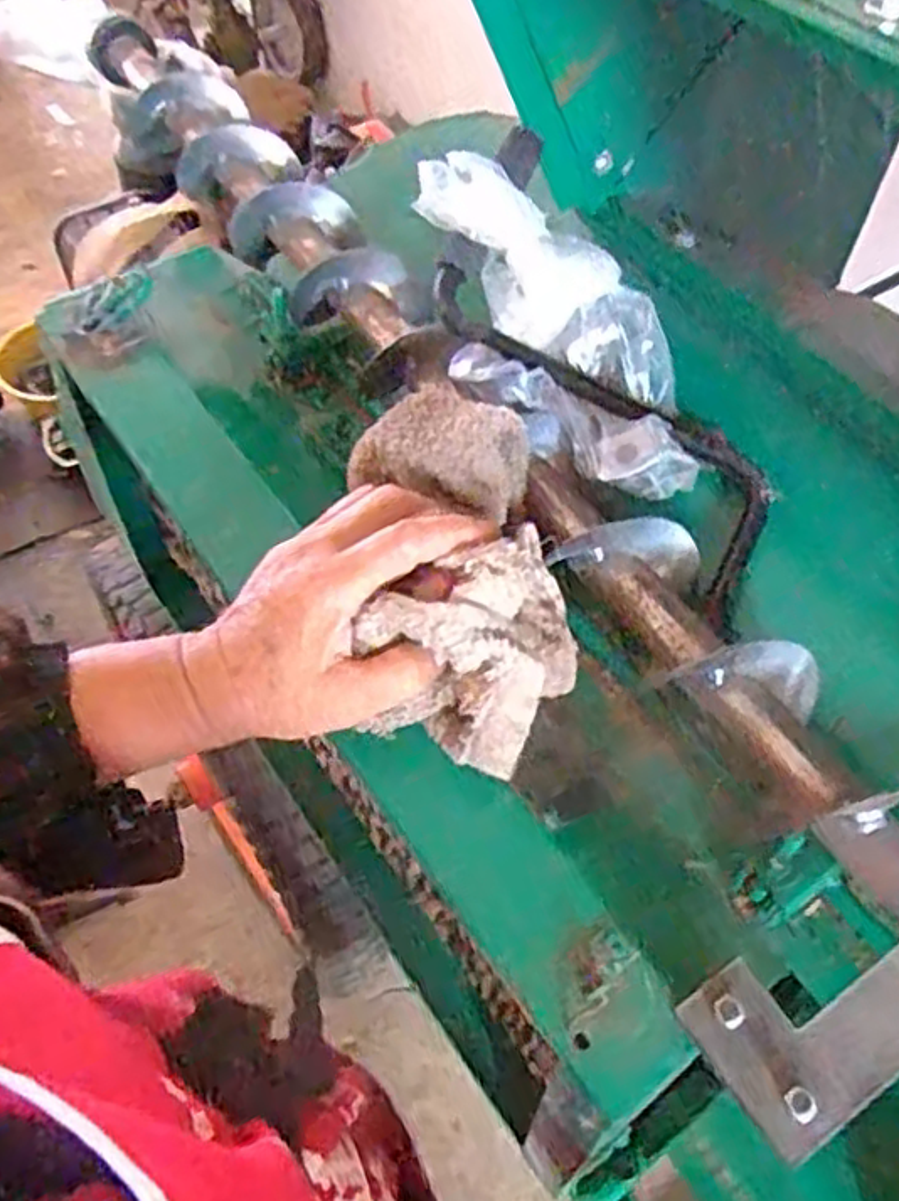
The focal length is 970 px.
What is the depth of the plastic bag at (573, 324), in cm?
50.3
